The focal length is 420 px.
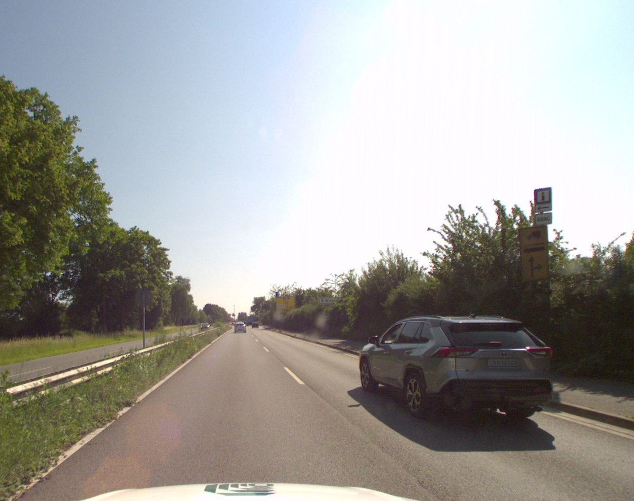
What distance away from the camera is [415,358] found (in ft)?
23.6

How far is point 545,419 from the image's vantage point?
19.7 ft

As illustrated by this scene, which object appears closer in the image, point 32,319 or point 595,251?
point 595,251

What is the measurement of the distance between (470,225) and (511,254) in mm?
1653

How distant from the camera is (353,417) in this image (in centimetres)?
684

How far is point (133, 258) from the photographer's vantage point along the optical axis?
177ft

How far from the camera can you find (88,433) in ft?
17.1

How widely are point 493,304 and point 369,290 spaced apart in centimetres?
1366

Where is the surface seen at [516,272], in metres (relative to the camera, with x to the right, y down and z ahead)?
(5.92, 0.80, 14.53)

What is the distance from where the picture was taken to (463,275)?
16.3m

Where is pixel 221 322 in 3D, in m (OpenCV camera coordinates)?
(-17.15, 12.48, 73.24)

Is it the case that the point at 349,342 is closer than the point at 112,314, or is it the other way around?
the point at 349,342

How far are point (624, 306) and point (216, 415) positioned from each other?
360 inches

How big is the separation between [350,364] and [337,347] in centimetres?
889

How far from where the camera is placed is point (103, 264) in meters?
50.7

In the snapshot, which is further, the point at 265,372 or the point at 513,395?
the point at 265,372

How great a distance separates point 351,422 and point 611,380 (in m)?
7.03

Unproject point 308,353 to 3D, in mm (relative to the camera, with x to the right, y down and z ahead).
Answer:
(-514, 5144, 21324)

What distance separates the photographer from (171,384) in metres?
9.74

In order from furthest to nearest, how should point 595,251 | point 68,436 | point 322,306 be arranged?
1. point 322,306
2. point 595,251
3. point 68,436

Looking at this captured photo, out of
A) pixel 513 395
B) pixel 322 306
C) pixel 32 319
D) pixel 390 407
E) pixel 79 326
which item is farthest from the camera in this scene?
pixel 79 326

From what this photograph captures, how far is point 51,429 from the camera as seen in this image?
14.2ft

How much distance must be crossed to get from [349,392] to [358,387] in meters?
0.94
